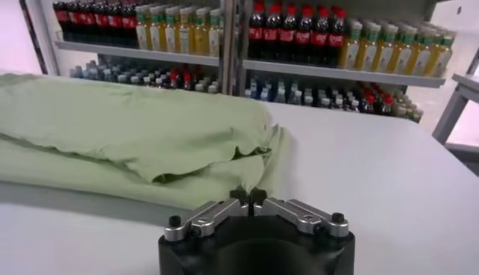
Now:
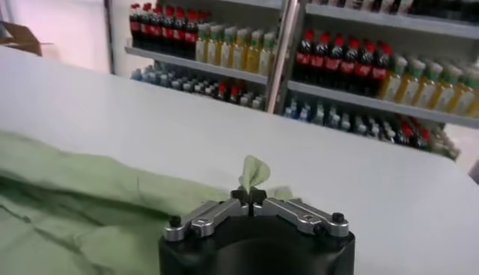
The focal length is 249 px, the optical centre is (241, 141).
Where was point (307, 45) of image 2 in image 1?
[258, 18]
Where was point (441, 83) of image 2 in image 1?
[398, 44]
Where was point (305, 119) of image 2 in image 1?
[267, 98]
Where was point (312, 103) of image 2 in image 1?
[273, 81]
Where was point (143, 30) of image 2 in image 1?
[72, 19]
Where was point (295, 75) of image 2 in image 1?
[250, 53]
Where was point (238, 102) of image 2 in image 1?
[192, 89]
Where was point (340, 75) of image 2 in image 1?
[297, 47]
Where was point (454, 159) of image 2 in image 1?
[418, 121]
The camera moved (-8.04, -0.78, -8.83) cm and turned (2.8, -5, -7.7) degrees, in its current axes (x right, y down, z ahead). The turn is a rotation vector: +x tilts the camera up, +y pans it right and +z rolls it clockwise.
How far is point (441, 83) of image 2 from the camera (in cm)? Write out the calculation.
In image 1: (398, 44)
Lens distortion: small
Without the rotation = (398, 44) rotated by (-2.8, 5, 7.7) degrees = (439, 76)
Disparity in y = 76 - 83 = -7 px, too small to triangulate
Depth by eye ≈ 108.2 cm
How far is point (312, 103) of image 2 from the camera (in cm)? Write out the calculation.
In image 1: (273, 81)
Lens distortion: small
Without the rotation = (273, 81) rotated by (-2.8, 5, 7.7) degrees = (302, 99)
Disparity in x = 302 - 312 = -10 px
Pixels from centre = 302 - 241 = 61 px
Depth = (focal length × move right - pixels from centre × move ahead) / disparity = (249 × (-8.04) - 61 × (-8.83)) / (-10) = (-2001.96 - (-538.63)) / (-10) = -1463.33 / (-10) = 146.3 cm
